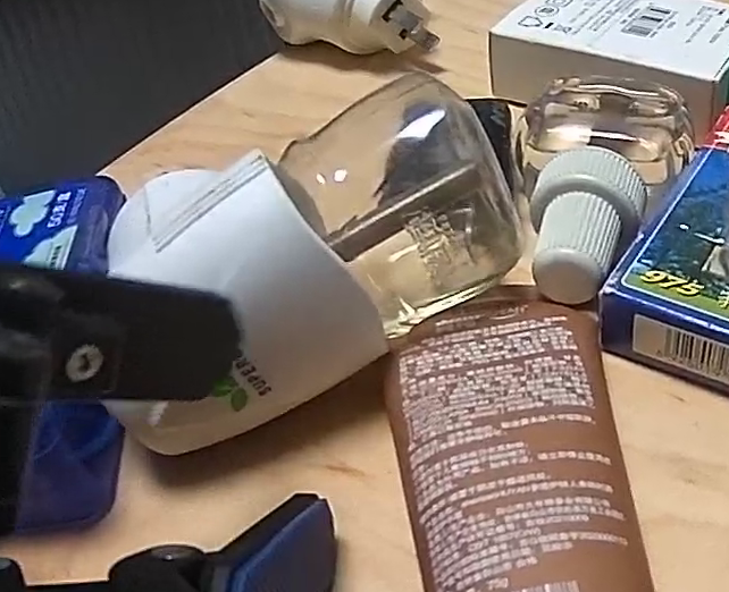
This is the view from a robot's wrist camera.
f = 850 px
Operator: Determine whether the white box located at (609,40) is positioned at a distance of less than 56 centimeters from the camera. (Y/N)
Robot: Y.
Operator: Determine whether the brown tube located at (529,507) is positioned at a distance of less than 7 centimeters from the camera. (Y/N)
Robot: N.
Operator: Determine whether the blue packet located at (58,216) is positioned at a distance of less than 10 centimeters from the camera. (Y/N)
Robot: N.
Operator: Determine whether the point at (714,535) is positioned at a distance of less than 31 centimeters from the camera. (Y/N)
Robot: Y.
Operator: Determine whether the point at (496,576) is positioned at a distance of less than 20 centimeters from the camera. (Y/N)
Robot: Y.
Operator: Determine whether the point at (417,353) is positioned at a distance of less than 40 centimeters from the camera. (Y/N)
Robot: Y.
